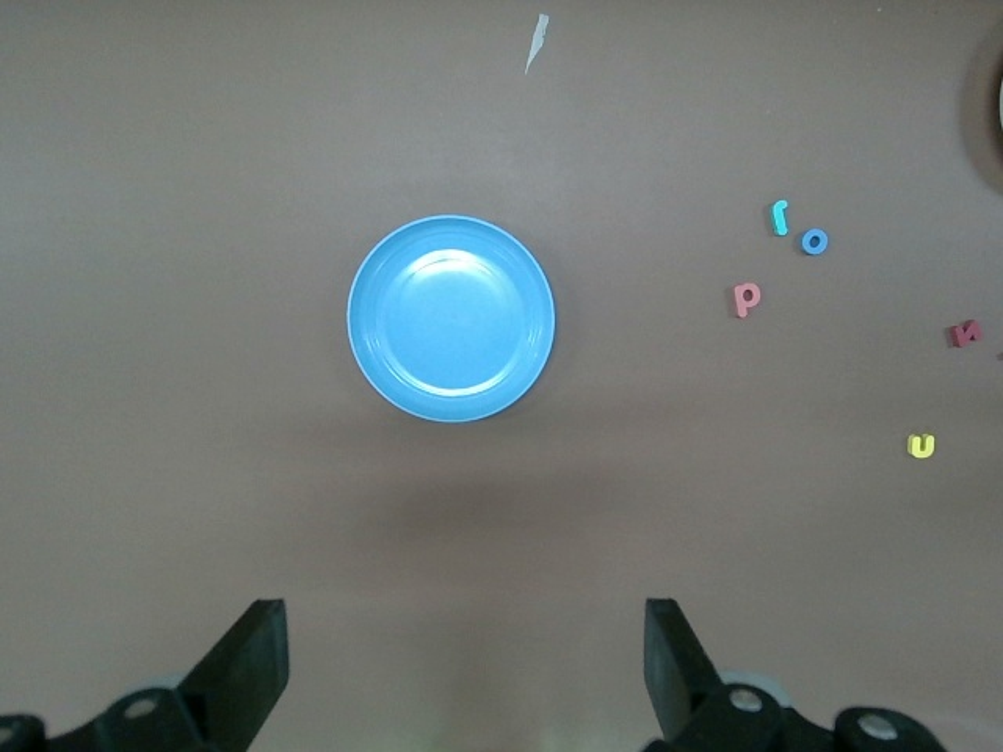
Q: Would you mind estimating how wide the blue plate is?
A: I'd estimate 200 mm.
